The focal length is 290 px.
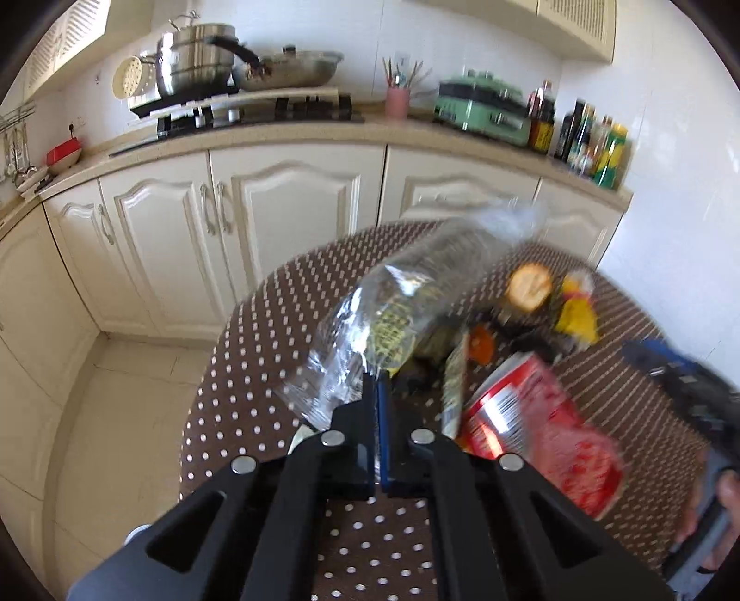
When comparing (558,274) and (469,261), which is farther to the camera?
(558,274)

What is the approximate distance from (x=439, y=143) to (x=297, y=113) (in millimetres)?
424

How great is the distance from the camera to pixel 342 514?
11.5 cm

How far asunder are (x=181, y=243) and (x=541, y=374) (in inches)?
32.84

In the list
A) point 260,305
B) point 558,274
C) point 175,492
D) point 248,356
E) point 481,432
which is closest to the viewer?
point 481,432

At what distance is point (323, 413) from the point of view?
0.141 meters

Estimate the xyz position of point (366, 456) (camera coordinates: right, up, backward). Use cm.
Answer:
(-0.2, -4.2, -7.4)

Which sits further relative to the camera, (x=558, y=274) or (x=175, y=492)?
(x=175, y=492)

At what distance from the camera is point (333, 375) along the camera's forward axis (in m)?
0.139

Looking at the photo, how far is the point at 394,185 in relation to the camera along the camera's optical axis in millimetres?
601

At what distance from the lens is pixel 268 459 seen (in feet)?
0.438

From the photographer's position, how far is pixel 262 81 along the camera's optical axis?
0.512 m

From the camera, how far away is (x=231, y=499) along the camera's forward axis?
0.164 ft

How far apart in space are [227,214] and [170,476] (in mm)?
804

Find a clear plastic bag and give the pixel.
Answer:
(416, 287)

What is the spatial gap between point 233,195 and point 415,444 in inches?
26.80

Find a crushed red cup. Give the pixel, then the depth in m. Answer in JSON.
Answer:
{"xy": [546, 430], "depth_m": 0.113}

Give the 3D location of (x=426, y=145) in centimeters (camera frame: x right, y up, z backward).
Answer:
(11.5, 34.8, -53.2)

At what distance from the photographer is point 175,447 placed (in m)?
0.679
